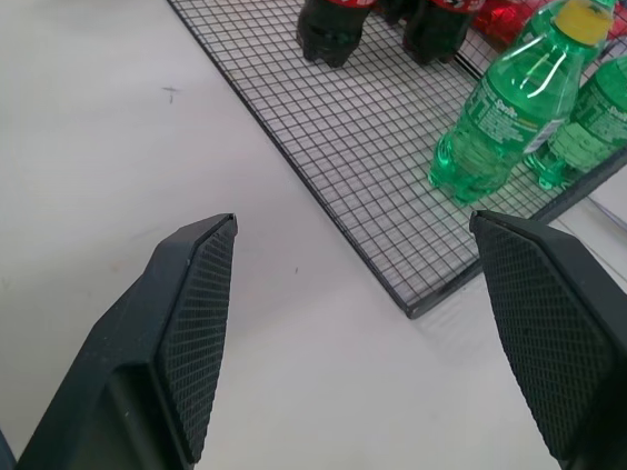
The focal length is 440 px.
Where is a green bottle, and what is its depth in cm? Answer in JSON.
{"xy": [524, 97], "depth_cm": 28.1}
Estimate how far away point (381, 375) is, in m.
0.271
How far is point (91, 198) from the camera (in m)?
0.281
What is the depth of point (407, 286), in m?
0.312
